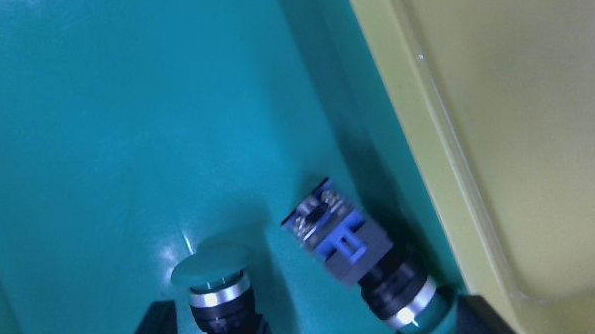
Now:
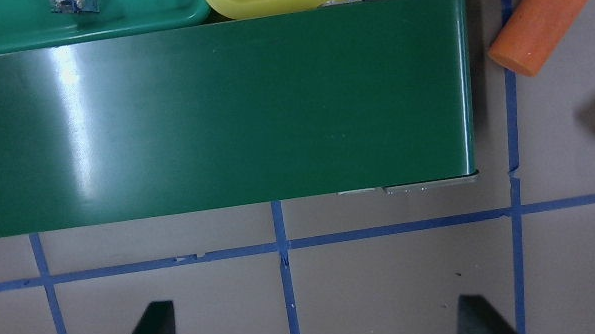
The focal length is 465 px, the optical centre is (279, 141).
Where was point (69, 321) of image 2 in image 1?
out of view
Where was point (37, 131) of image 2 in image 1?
out of view
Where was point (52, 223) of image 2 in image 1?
out of view
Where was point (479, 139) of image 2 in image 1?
out of view
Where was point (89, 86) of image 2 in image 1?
out of view
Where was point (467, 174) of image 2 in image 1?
out of view
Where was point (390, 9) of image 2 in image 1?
out of view
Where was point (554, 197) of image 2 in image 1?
out of view
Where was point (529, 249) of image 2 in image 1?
out of view
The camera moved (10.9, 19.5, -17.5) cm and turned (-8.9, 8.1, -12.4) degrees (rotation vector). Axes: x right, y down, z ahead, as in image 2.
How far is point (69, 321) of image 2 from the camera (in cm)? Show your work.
Match in image 1: out of view, so can't triangulate
Estimated depth ≈ 49.3 cm
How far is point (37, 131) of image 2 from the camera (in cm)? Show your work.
Match in image 1: out of view, so can't triangulate
Estimated depth ≈ 37.3 cm
